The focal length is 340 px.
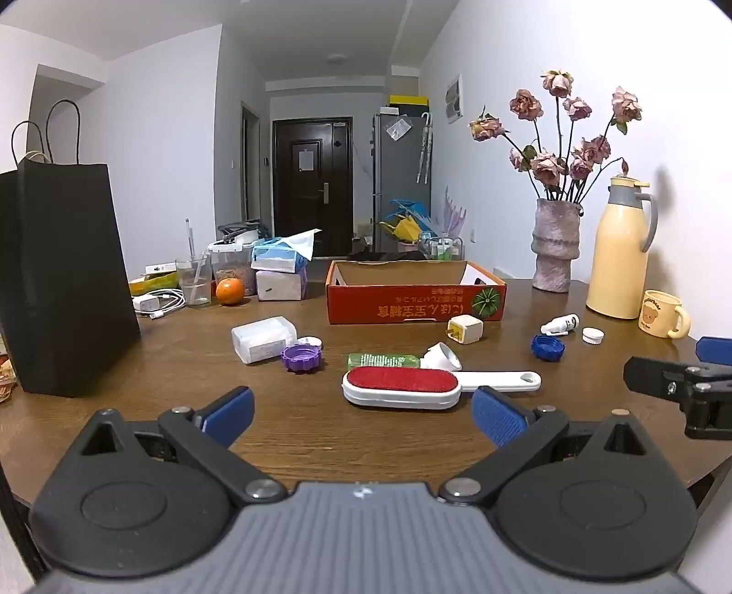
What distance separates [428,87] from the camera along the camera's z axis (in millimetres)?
2943

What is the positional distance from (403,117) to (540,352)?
10.355 ft

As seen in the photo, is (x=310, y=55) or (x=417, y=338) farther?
(x=310, y=55)

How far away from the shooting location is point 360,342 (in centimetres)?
53.2

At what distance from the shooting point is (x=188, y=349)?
498mm

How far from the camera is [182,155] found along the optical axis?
8.251 feet

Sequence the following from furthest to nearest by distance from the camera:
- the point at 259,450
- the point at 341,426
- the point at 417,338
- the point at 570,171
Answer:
the point at 570,171
the point at 417,338
the point at 341,426
the point at 259,450

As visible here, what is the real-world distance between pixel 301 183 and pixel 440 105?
8.764ft

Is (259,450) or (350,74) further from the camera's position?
(350,74)

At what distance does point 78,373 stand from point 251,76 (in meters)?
4.256

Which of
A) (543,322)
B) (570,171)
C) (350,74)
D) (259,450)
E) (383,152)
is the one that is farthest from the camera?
(350,74)

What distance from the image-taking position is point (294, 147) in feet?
15.046

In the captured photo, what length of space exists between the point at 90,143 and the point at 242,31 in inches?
74.69

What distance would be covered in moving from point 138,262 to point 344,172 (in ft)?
10.311

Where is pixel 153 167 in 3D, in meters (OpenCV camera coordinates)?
(-1.921, -1.247, 2.510)

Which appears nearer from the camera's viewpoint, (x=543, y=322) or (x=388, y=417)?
(x=388, y=417)

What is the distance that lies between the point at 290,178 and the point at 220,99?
2.202 m

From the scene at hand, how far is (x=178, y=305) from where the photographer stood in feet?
2.242

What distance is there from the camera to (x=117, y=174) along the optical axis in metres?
2.474

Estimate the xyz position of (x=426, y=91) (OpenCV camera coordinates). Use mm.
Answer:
(652, -2261, 3086)

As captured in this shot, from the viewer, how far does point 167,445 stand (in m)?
0.080

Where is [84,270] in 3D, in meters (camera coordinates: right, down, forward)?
(-0.432, -0.053, 0.396)

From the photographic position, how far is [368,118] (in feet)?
14.756
